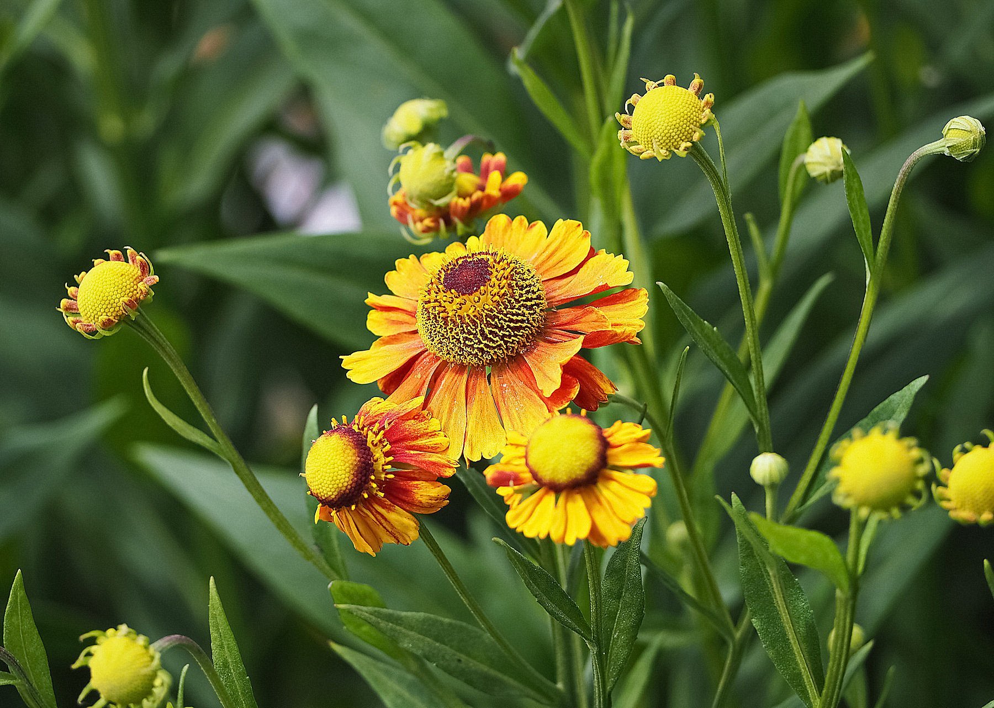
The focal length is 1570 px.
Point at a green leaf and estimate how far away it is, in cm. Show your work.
Pixel: (450, 648)
Edges: (343, 605), (540, 694)
Apparent size = √((540 - 343)² + (694 - 605)²) = 216 px
True size ≈ 3.4 cm
Distance = focal length · true size / apparent size = 1570 · 3.4 / 216 = 24.7 cm
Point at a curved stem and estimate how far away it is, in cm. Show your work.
Pixel: (744, 292)
Edges: (696, 143), (770, 450)
Apparent size = √((770 - 696)² + (450 - 143)²) = 316 px
True size ≈ 4.5 cm
Distance = focal length · true size / apparent size = 1570 · 4.5 / 316 = 22.4 cm
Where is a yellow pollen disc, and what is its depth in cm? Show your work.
Pixel: (481, 308)
Edges: (418, 332), (541, 285)
Apparent size = √((541 - 418)² + (332 - 285)²) = 132 px
True size ≈ 2.1 cm
Distance = focal length · true size / apparent size = 1570 · 2.1 / 132 = 25.0 cm
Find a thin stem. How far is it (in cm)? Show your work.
Pixel: (861, 331)
Edges: (789, 519), (929, 143)
Apparent size = √((929 - 789)² + (519 - 143)²) = 401 px
True size ≈ 5.9 cm
Distance = focal length · true size / apparent size = 1570 · 5.9 / 401 = 23.1 cm
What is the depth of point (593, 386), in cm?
23.9
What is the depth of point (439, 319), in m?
0.250
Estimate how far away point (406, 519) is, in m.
0.228
